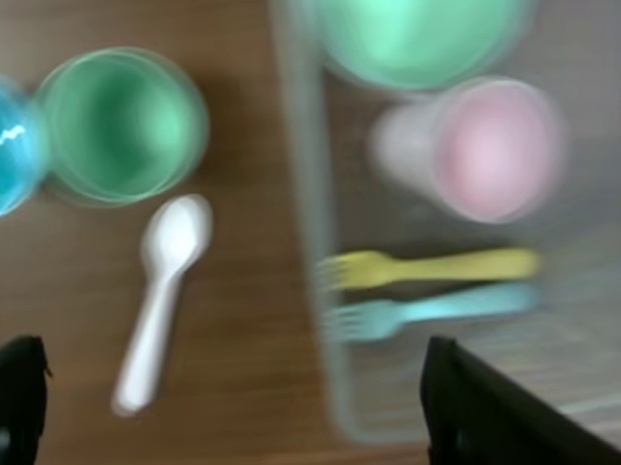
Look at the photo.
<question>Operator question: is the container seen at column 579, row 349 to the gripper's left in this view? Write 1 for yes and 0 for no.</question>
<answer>0</answer>
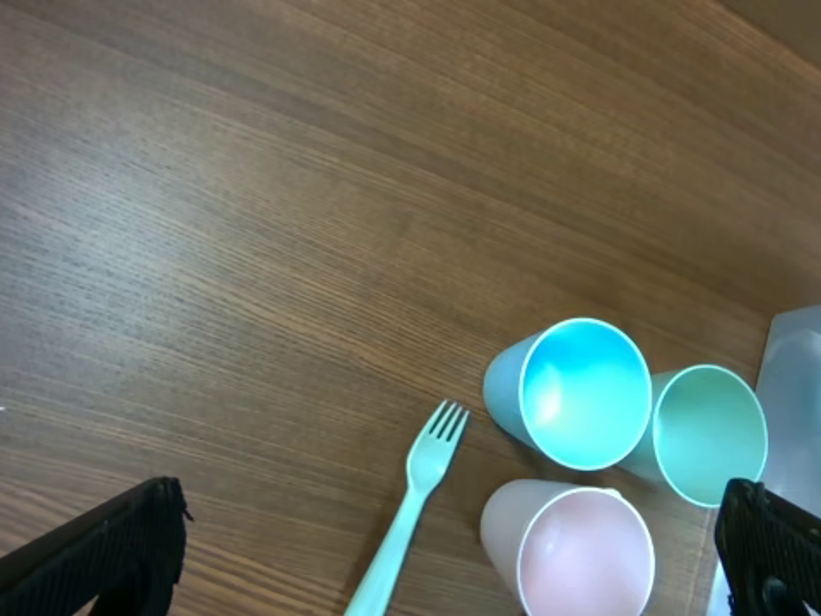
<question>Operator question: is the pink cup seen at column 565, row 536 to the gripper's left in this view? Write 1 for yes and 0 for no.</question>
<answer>0</answer>
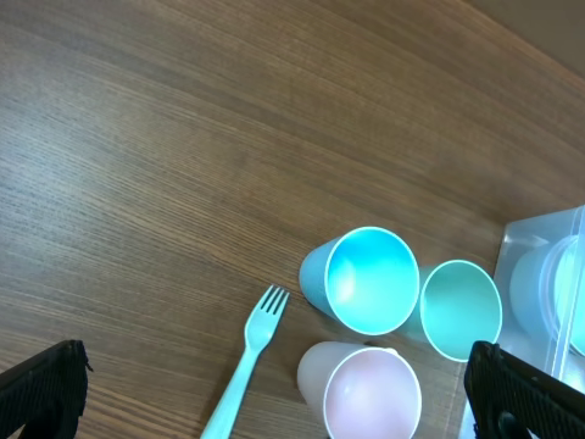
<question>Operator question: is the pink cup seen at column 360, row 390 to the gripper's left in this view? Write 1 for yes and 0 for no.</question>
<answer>0</answer>
